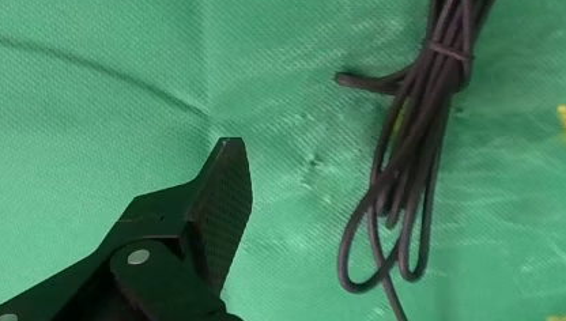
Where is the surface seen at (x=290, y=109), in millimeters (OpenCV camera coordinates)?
(3, -15, 176)

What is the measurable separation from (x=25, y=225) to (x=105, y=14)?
7.0cm

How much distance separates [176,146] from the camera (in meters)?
0.183

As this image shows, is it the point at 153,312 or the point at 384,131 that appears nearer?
the point at 153,312

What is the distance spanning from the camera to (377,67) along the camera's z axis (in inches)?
6.68

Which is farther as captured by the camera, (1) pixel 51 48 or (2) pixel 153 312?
(1) pixel 51 48

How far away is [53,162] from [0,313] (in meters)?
0.092

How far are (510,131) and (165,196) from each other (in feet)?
0.346

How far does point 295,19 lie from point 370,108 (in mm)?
34

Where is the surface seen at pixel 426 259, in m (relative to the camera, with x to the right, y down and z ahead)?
(0.046, 0.032, 0.189)

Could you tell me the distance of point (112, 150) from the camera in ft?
0.607

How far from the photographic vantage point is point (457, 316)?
0.199 m

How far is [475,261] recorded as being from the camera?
0.627 ft

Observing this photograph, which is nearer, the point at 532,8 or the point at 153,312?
the point at 153,312

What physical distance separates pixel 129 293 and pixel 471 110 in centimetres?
11.3

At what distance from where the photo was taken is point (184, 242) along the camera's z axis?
0.376 feet

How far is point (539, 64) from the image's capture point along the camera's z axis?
166 millimetres

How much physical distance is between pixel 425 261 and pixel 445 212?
0.017 meters

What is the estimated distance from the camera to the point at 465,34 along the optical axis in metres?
0.158

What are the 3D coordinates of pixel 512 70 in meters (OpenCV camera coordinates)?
(0.068, -0.027, 0.167)

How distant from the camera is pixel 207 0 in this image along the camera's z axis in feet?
0.547
